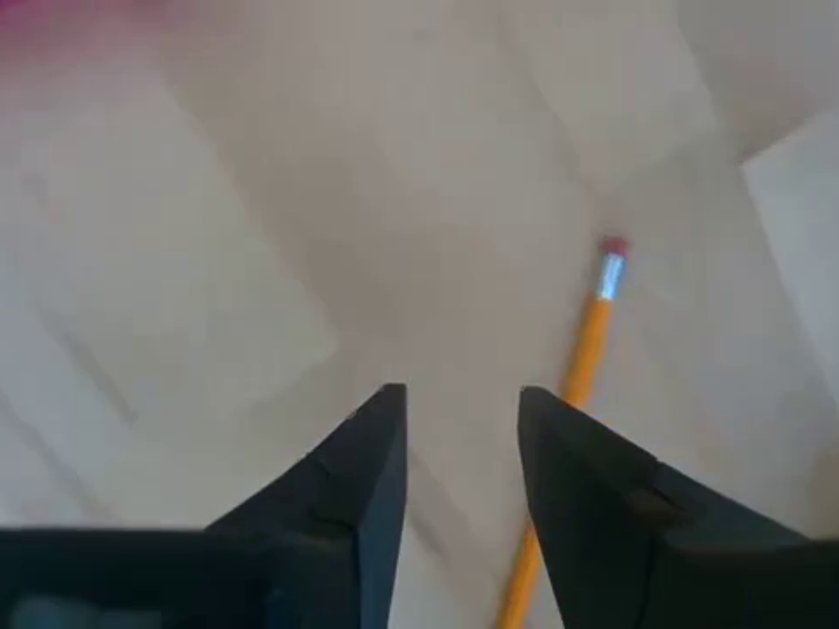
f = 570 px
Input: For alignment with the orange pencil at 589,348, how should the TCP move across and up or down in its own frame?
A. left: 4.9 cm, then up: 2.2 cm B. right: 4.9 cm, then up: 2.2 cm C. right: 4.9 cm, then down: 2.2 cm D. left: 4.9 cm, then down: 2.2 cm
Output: C
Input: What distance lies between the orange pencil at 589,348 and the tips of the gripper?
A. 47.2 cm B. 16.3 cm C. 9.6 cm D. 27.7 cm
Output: C
